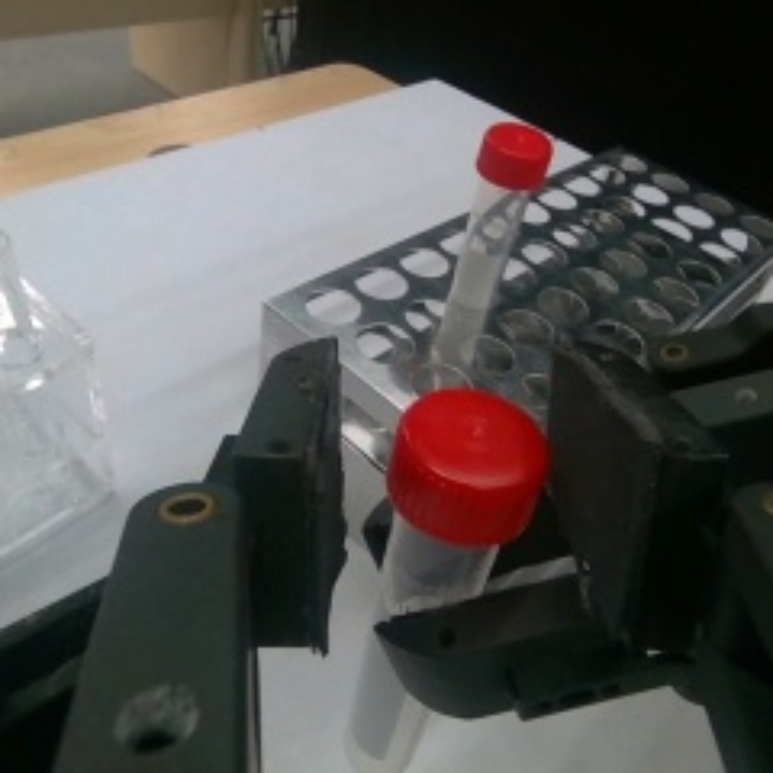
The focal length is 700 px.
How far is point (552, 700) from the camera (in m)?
0.106
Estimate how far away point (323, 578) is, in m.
0.085
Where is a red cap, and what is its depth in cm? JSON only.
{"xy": [471, 449], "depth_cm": 9.2}
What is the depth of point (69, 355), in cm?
20.3
